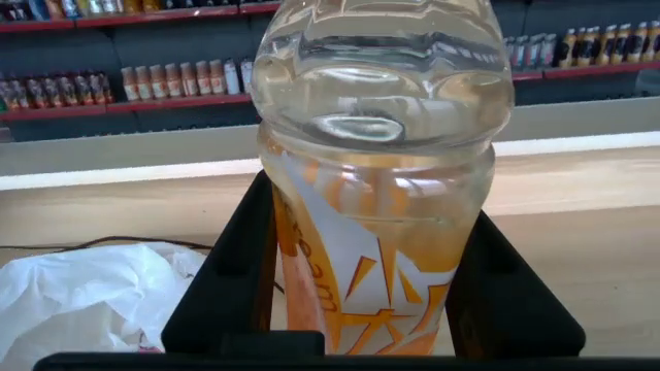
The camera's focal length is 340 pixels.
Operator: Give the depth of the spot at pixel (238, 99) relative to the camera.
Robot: 1679 mm.
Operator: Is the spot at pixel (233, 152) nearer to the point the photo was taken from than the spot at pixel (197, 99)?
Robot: Yes.
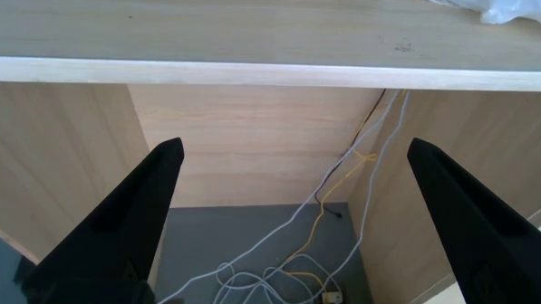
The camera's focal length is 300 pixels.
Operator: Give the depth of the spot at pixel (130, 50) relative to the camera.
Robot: 228 mm.
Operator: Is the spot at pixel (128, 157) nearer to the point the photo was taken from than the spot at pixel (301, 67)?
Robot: No.
